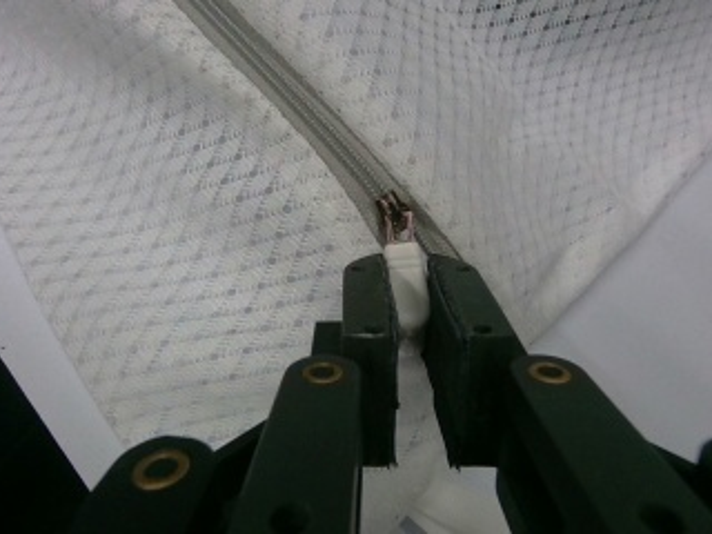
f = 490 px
1. Between point (92, 212) and point (210, 319), which is nearer the lens?
The closer one is point (210, 319).
2. Depth comparison between point (285, 328) and point (666, 388): which is farther?
Point (666, 388) is the more distant one.
3. camera to point (330, 67) distance pls
[cm]
Somewhere near 12.7 centimeters.
4. Range to point (159, 65)? [cm]
Its depth is about 13.4 centimeters.
5. Let me know the depth of point (446, 234). [cm]
I'd say 12.8 centimeters.
